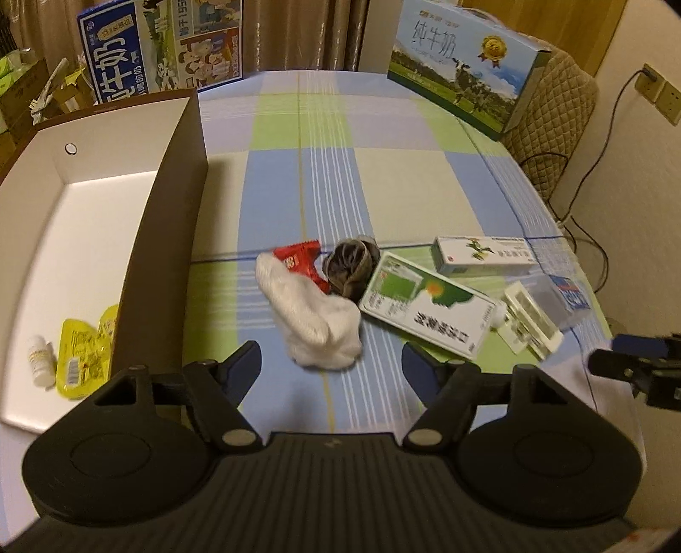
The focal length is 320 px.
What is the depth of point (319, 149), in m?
0.414
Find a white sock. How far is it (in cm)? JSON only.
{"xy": [315, 323], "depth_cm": 20.0}
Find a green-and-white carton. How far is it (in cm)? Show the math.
Pixel: (426, 311)
Opposite edges: (415, 336), (442, 276)
Size in the image = sqrt((442 - 415)**2 + (336 - 276)**2) = 66 px
True size ~ 5.5 cm
Depth = focal length * true size / size in the image = 320 * 5.5 / 66 = 26.7 cm
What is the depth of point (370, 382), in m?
0.255
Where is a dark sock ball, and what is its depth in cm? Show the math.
Pixel: (349, 266)
Opposite edges: (328, 254), (372, 275)
Size in the image = sqrt((372 - 328)**2 + (275 - 254)**2) = 49 px
True size ~ 4.1 cm
Depth = focal length * true size / size in the image = 320 * 4.1 / 49 = 26.8 cm
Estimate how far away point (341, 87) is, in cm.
52.9
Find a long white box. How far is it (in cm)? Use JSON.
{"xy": [483, 255], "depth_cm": 31.5}
